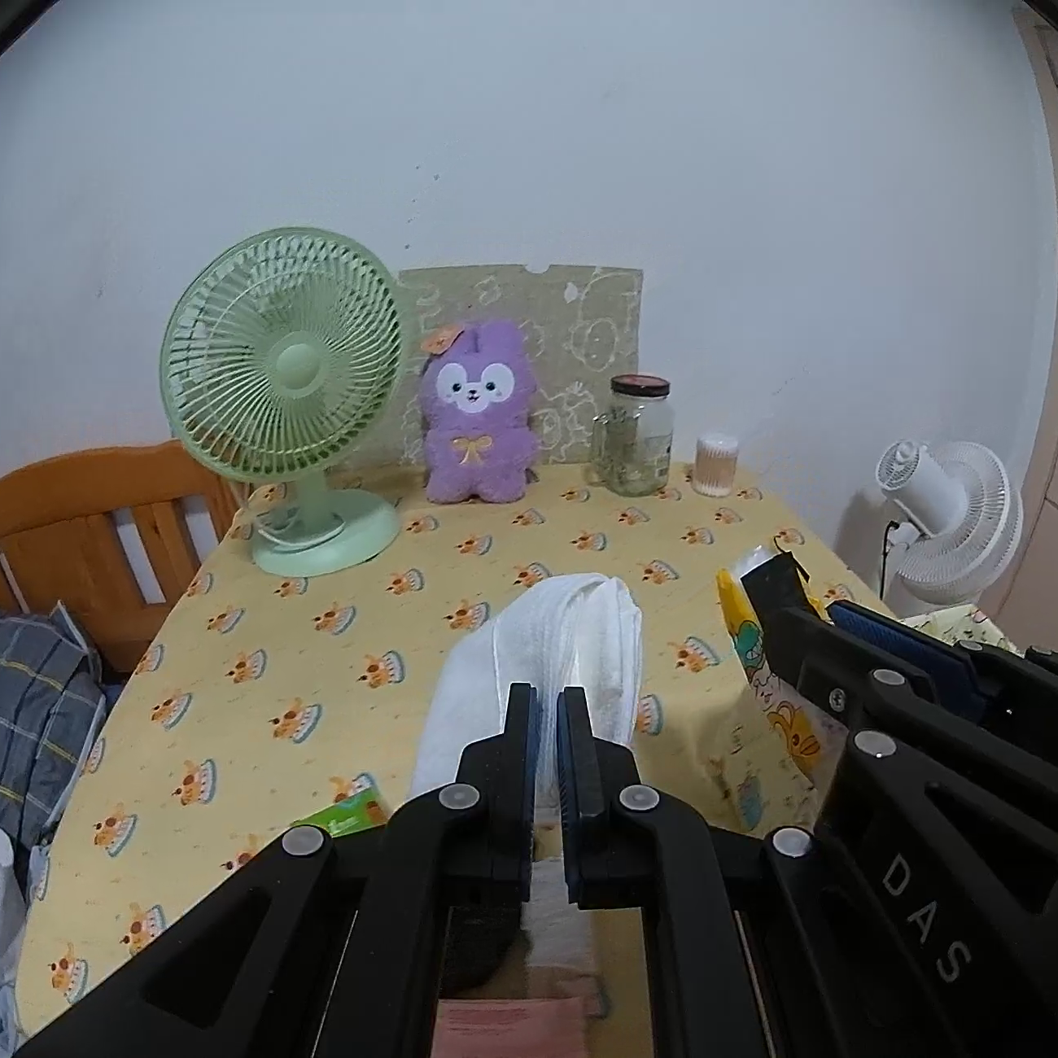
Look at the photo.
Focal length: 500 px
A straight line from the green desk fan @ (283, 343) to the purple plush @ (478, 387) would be 26cm long.
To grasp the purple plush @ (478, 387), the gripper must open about 12cm.
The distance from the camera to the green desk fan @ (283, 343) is 31cm.
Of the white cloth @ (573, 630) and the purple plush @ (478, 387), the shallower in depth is the white cloth.
